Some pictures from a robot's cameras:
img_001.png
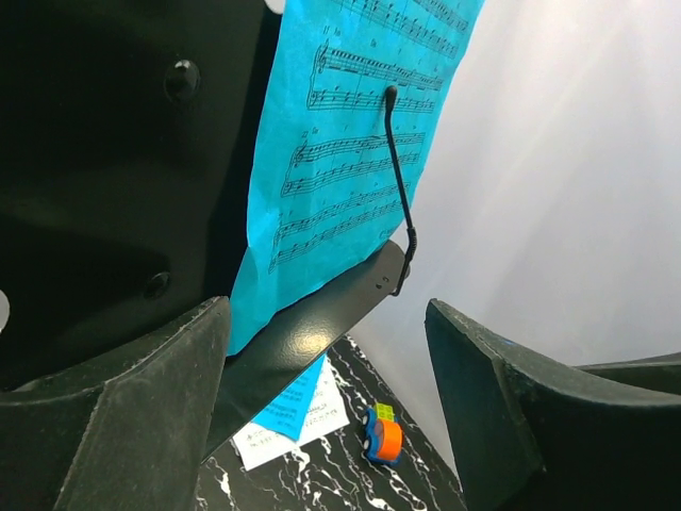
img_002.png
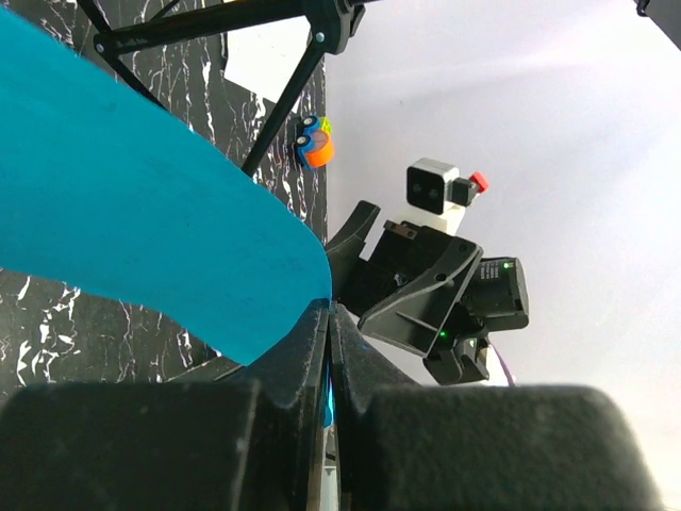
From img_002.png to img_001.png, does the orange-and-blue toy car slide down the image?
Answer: yes
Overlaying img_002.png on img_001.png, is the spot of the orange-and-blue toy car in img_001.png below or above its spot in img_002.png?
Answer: below
